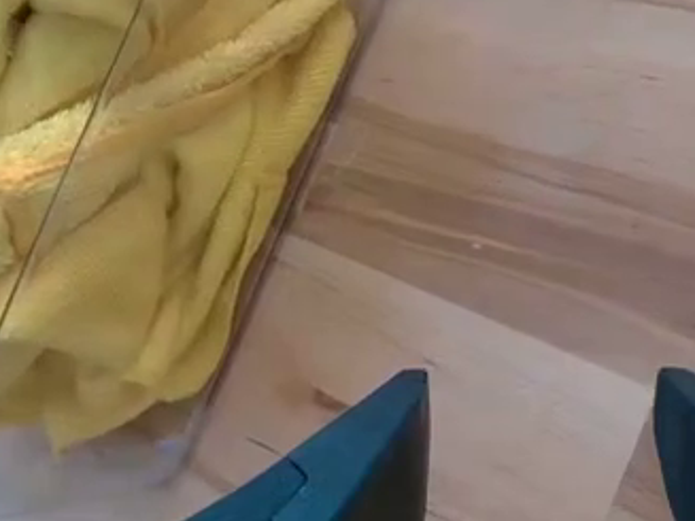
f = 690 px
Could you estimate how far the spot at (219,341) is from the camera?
25.2 centimeters.
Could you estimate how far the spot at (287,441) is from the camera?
24.0 centimeters.
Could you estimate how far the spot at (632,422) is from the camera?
17.0 centimeters.
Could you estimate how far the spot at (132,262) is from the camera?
22.0 centimeters.
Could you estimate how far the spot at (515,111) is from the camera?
21.5 centimeters.
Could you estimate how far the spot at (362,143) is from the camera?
25.0 centimeters.
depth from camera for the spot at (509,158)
21.2 centimeters.
